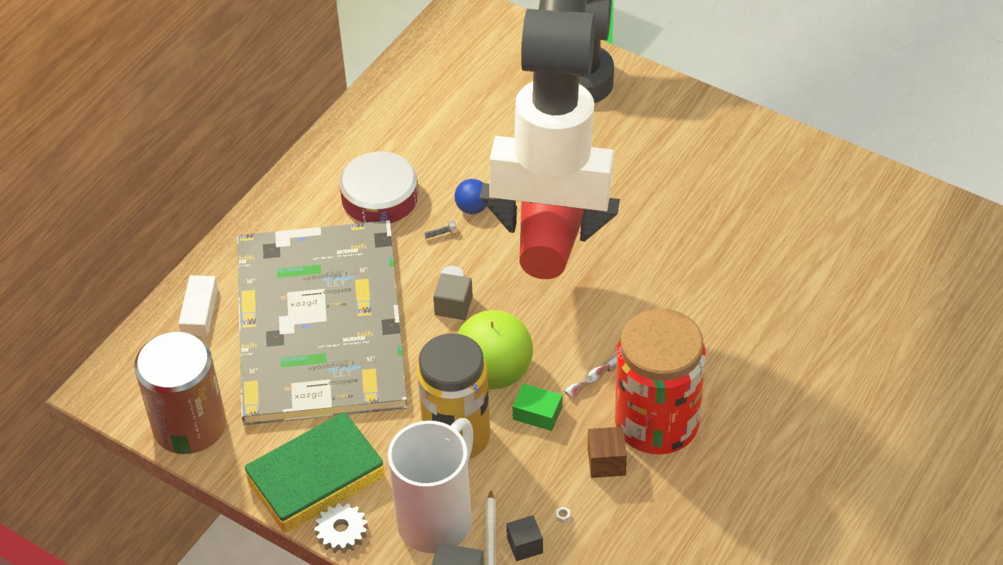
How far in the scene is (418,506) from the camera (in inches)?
68.72

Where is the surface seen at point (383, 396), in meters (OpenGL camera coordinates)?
(-0.118, -0.114, -1.906)

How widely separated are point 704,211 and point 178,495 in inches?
39.32

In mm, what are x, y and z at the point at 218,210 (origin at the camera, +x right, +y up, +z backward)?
(-368, 93, -2471)

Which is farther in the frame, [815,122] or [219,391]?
[815,122]

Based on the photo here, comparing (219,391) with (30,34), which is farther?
(30,34)

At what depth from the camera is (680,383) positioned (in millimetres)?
1782

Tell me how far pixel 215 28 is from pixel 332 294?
0.467 metres

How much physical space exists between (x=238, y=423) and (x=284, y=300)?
152 mm

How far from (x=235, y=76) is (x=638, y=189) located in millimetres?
578

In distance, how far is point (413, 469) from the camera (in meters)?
1.810

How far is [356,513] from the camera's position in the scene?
1.824 metres

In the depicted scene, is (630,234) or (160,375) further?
(630,234)

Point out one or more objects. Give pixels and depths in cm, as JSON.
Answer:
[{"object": "block", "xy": [453, 296], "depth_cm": 196.3}, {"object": "mug", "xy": [437, 501], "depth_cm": 173.9}]

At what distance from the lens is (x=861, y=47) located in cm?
343.9

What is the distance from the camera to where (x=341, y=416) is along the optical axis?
1.876 meters

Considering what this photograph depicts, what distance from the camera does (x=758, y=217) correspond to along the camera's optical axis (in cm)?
206.5

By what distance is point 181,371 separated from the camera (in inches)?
71.41
